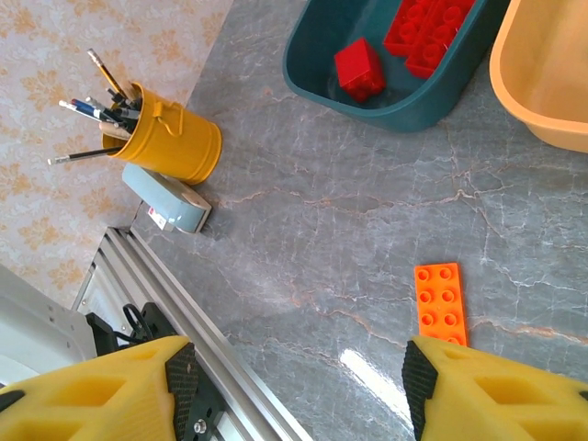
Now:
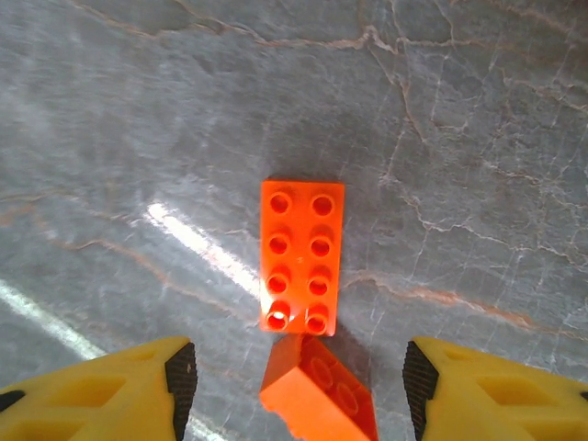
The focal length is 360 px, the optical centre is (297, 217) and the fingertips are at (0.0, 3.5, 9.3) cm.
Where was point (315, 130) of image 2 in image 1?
[440, 241]
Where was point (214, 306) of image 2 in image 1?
[396, 345]
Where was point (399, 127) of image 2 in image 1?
[485, 231]
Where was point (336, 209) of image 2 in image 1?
[453, 274]
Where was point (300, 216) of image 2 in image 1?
[434, 281]
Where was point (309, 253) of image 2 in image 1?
[442, 300]
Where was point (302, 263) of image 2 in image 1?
[439, 307]
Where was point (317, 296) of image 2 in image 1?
[449, 324]
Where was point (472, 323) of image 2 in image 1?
[574, 352]
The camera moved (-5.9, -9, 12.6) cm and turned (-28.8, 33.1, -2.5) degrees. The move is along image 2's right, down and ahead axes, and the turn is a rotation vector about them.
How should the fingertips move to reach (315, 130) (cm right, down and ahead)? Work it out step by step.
Match in image 1: (440, 241)
Lens distortion: small
Corrected for the turn = (440, 241) rotated by (28.8, -33.1, 2.5) degrees = (226, 50)
Parallax in x = 226 - 315 = -89 px
Pixels from centre = 226 - 297 = -71 px
Depth = (focal length * move right - pixels from centre * move ahead) / parallax = (360 * (-5.9) - (-71) * 12.6) / (-89) = (-2124 - (-894.6)) / (-89) = -1229.4 / (-89) = 13.8 cm
Right of the camera = (x - centre x) * depth / focal length = (315 - 297) * 13.8 / 360 = 0.7 cm
Down from the camera = (y - centre y) * depth / focal length = (130 - 217) * 13.8 / 360 = -3.3 cm
From the fingertips = (right, down, depth) - fingertips = (0.7, -3.3, 13.8) - (0.0, 3.5, 9.3) = (0.7, -6.8, 4.5) cm
Between the fingers? no
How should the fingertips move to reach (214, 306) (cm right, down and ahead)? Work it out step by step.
Match in image 1: (396, 345)
Lens distortion: small
Corrected for the turn = (396, 345) rotated by (28.8, -33.1, 2.5) degrees = (176, 153)
Parallax in y = 153 - 306 = -153 px
Pixels from centre = 153 - 217 = -64 px
Depth = (focal length * move down - pixels from centre * move ahead) / parallax = (360 * (-9) - (-64) * 12.6) / (-153) = (-3240 - (-806.4)) / (-153) = -2433.6 / (-153) = 15.9 cm
Right of the camera = (x - centre x) * depth / focal length = (214 - 297) * 15.9 / 360 = -3.7 cm
Down from the camera = (y - centre y) * depth / focal length = (306 - 217) * 15.9 / 360 = 3.9 cm
From the fingertips = (right, down, depth) - fingertips = (-3.7, 3.9, 15.9) - (0.0, 3.5, 9.3) = (-3.7, 0.4, 6.6) cm
Between the fingers? no
